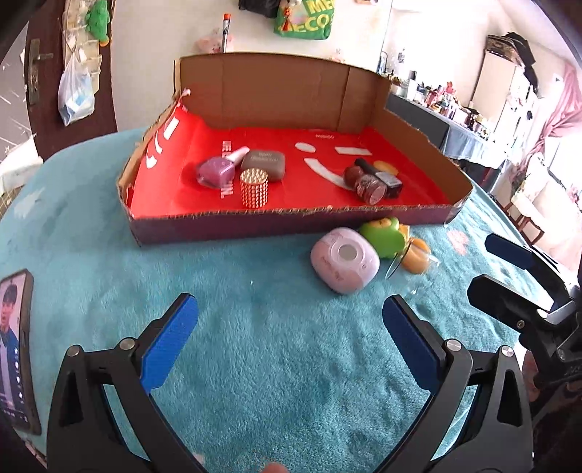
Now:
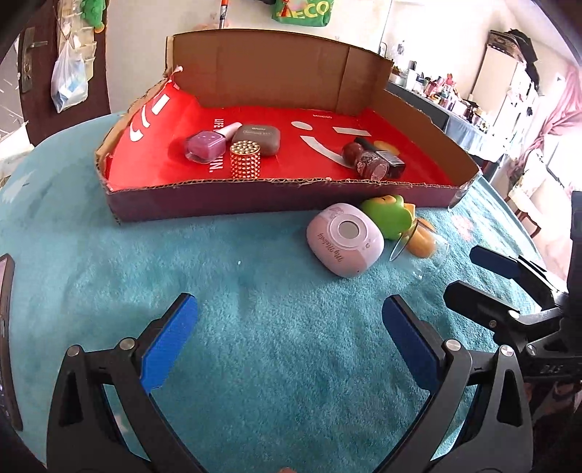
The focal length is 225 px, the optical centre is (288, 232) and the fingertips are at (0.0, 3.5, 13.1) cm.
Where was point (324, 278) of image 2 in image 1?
[326, 295]
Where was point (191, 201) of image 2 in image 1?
[207, 227]
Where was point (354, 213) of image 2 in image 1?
[352, 238]
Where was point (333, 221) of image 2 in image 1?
[333, 246]
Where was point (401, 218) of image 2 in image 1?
[395, 240]
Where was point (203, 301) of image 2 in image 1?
[221, 315]
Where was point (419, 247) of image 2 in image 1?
[413, 265]
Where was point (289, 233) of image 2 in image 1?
[295, 256]
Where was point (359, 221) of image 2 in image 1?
[357, 245]
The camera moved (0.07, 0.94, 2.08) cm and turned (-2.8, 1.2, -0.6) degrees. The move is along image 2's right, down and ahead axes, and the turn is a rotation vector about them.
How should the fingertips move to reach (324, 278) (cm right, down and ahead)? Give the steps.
Match in image 1: (326, 295)
Lens distortion: small
Without the rotation = (326, 295) rotated by (2.8, -1.2, 0.6) degrees = (320, 283)
Parallax in y = 283 − 278 = 5 px, too small to triangulate
Estimated depth ≈ 14.5 cm
Right of the camera = (x − centre x) × depth ÷ focal length = (324 − 288) × 14.5 ÷ 225 = 2.3 cm
Down from the camera = (y − centre y) × depth ÷ focal length = (278 − 232) × 14.5 ÷ 225 = 3.0 cm
Offset = (right, down, depth) − fingertips = (2.3, 3.0, 14.5) − (0.0, 3.5, 13.1) = (2.3, -0.5, 1.4) cm
Between the fingers? maybe
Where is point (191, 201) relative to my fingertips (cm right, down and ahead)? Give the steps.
Match in image 1: (207, 227)
Lens distortion: too large to triangulate
Estimated depth ≈ 14.0 cm
Right of the camera ≈ -6.5 cm
Down from the camera ≈ -2.1 cm
Offset = (right, down, depth) − fingertips = (-6.5, -2.1, 14.0) − (0.0, 3.5, 13.1) = (-6.5, -5.6, 0.9) cm
Between the fingers? no
